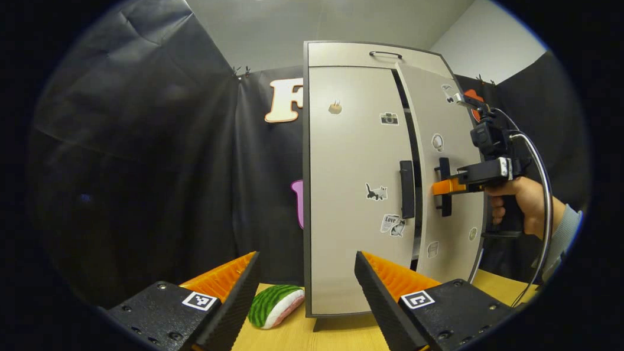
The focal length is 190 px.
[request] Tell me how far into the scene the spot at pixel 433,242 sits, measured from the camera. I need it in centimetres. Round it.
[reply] The spot at pixel 433,242 lies at roughly 34 cm from the camera.
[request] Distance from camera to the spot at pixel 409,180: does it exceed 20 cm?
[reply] yes
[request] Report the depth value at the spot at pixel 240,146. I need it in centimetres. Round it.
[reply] In camera coordinates, the spot at pixel 240,146 has a depth of 90 cm.
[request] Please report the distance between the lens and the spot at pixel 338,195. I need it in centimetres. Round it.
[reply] The spot at pixel 338,195 is at a depth of 41 cm.
